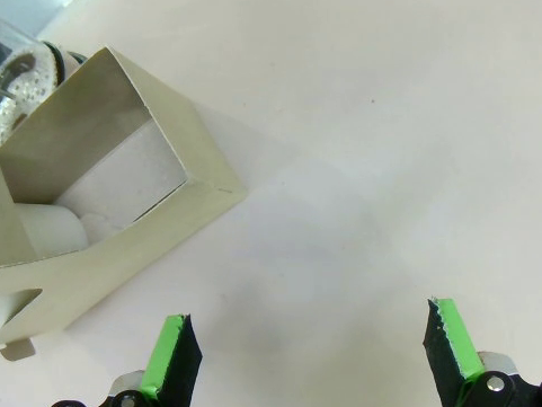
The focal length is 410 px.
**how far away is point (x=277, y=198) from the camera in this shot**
Its depth is about 24.6 centimeters.

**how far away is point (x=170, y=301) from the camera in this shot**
Its depth is about 25.5 centimeters.

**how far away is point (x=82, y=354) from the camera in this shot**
Its depth is about 26.8 centimeters.

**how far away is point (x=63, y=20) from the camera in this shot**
Its depth is about 29.9 centimeters.

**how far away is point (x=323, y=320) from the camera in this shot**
Its depth is about 23.4 centimeters.

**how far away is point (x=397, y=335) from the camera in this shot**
Its depth is about 22.4 centimeters.

